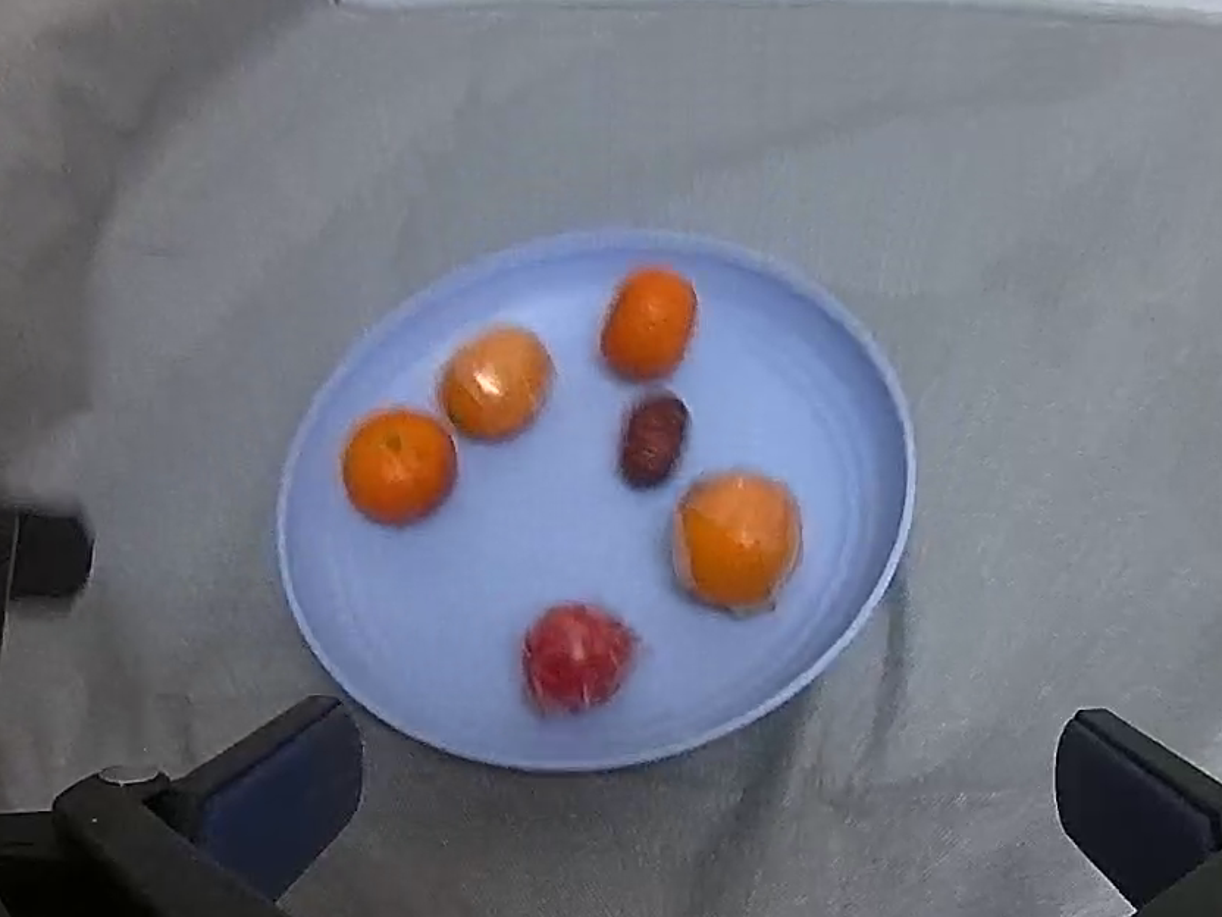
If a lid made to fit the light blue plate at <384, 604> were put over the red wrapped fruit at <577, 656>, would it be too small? No
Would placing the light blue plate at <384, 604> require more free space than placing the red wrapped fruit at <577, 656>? Yes
